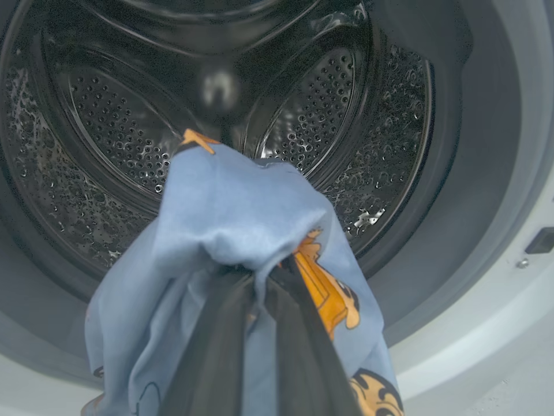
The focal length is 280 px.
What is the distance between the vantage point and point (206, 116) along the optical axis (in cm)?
43.1

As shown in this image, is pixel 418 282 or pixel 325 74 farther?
pixel 325 74

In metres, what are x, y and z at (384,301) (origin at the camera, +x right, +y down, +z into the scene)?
(0.088, 0.077, 0.235)

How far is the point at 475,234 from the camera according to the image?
17.9cm

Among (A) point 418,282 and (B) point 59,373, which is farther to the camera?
(A) point 418,282

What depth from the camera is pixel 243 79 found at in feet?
1.311

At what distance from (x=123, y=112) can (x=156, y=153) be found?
0.077 meters

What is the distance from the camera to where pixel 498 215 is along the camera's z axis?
0.166 m

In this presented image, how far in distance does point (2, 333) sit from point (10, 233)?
2.39 inches

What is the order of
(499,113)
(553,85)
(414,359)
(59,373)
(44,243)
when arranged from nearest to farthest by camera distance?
(553,85), (499,113), (59,373), (44,243), (414,359)

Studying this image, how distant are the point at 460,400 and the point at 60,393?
393 mm

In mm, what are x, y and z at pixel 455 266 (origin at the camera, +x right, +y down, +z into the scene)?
(121, 40, 194)

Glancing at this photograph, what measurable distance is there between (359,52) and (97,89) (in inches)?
14.89

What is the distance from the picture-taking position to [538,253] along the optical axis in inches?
7.83

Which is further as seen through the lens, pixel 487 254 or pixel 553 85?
pixel 487 254

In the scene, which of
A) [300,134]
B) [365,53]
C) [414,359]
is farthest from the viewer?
[300,134]

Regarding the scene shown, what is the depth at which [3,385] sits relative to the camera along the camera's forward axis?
0.163 metres

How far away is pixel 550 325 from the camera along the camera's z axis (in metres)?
0.239

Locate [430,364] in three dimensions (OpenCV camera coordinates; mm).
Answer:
(141, 145, 263)

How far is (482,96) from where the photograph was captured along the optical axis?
0.151m

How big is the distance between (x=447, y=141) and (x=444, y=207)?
0.151ft

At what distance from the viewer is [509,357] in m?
0.267
